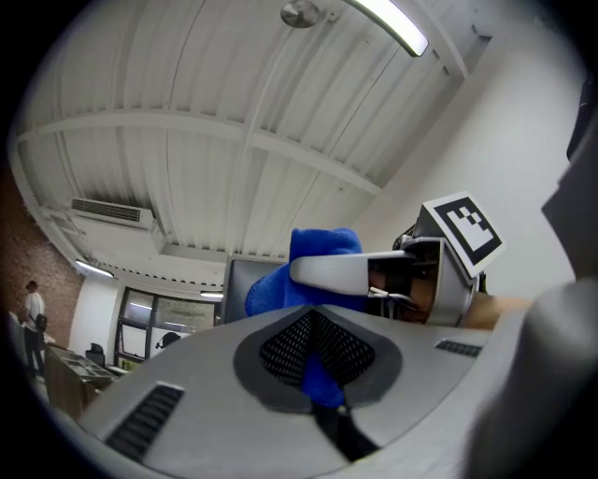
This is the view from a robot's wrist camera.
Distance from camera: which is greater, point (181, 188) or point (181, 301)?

The farther one is point (181, 301).

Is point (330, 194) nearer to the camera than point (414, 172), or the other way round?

Looks like point (414, 172).

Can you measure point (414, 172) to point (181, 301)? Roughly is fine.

Around 4489 millimetres, point to point.

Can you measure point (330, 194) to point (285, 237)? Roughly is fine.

Best guess: 860 millimetres.

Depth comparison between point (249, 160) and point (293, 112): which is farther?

That would be point (249, 160).

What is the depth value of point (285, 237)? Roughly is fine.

Depth: 1971 millimetres.

